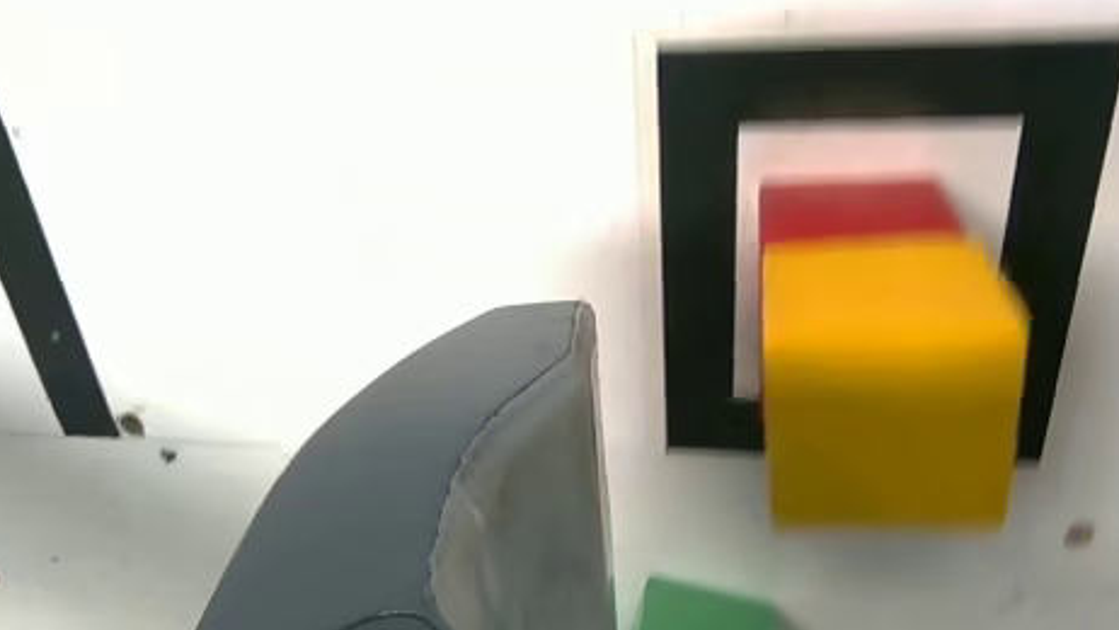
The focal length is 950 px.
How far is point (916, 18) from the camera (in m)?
0.20
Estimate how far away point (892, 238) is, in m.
0.18
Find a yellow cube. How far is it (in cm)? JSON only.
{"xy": [894, 338], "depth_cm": 15.5}
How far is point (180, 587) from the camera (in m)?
0.32
